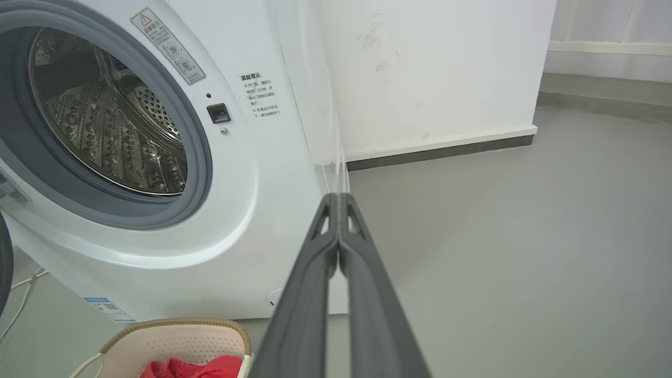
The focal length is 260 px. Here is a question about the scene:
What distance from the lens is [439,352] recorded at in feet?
1.571

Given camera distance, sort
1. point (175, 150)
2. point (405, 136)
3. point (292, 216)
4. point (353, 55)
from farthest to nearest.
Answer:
point (405, 136), point (353, 55), point (175, 150), point (292, 216)

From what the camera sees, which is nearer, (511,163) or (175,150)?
(175,150)

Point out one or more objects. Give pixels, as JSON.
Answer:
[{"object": "white cable", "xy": [24, 284]}]

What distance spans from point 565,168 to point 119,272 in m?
1.219

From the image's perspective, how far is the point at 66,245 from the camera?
17.84 inches

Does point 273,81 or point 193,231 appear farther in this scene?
point 193,231

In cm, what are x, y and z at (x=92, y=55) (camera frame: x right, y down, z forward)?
(-56.6, -30.4, 57.7)

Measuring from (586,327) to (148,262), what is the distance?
0.824m

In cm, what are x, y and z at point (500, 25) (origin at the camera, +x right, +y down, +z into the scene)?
(48.8, -47.0, 73.9)

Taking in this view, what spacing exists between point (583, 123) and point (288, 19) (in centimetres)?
122.9

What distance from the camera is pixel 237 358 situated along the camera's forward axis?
48.0 cm

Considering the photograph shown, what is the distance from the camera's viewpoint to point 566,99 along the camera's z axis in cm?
109.7

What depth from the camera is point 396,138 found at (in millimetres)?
963

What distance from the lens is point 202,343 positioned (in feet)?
1.609

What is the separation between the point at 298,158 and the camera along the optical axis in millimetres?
327

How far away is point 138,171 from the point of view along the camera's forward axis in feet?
2.161

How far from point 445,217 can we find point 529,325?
32.8 centimetres
